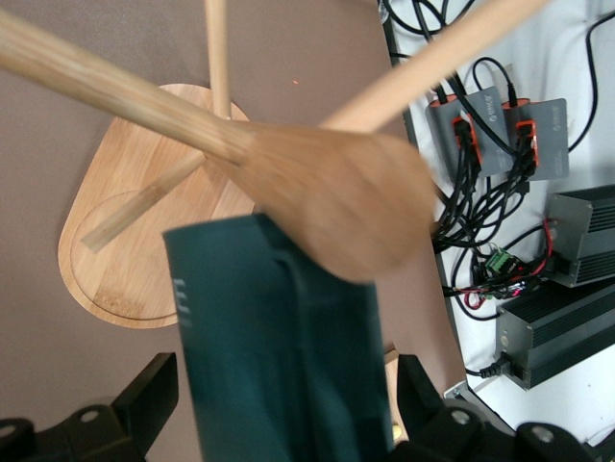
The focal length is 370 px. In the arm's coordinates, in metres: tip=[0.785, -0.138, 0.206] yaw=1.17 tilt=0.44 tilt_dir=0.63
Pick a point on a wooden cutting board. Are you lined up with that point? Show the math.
Wooden cutting board: pixel (120, 283)
Going straight down, the gripper lands at: (216, 241)
Gap right in the image: about -0.085 m
Gap up in the image: about -0.024 m
Image right, in the arm's axes = (cos(yaw), sin(yaw)) = (cos(1.17), sin(1.17)) = (0.390, 0.921)
Image up, in the arm's axes = (-sin(yaw), cos(yaw)) = (-0.921, 0.390)
Move = gap right * image right + gap up * image up = -0.085 * (0.390, 0.921) + (-0.024) * (-0.921, 0.390) = (-0.011, -0.088) m
Target = tip + move = (0.785, -0.138) + (-0.011, -0.088) = (0.774, -0.226) m
Length of the move = sqrt((-0.011)^2 + (-0.088)^2) = 0.089 m
Lined up (within 0.02 m)? 0.089 >= 0.02, so no
